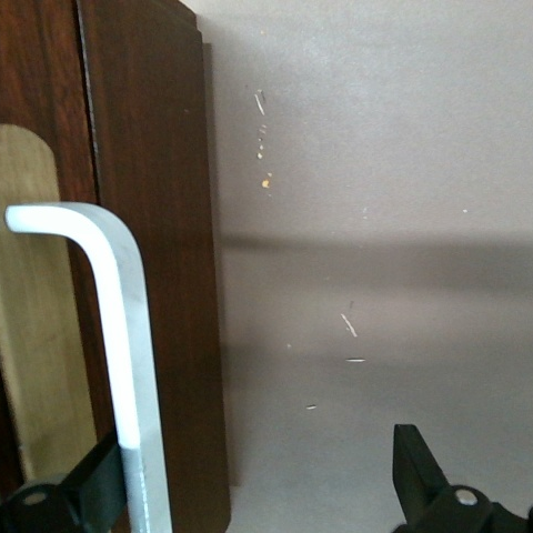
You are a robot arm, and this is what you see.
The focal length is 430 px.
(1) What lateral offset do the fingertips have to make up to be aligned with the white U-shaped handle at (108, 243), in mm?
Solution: left 38 mm
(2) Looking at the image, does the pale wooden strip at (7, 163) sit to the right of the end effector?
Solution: no
